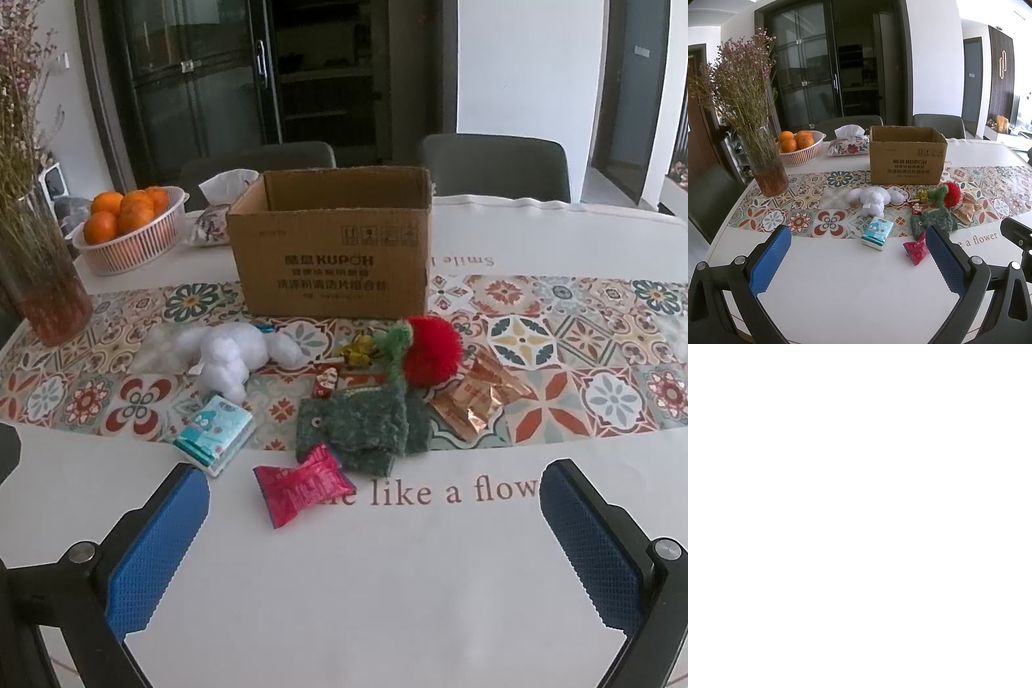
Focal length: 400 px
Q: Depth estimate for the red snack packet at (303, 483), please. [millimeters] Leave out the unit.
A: 324
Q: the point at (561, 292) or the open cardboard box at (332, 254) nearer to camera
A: open cardboard box at (332, 254)
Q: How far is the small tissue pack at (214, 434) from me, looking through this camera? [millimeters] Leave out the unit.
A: 368
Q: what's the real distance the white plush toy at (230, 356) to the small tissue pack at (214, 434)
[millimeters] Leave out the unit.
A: 84
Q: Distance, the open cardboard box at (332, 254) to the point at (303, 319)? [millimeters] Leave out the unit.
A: 110
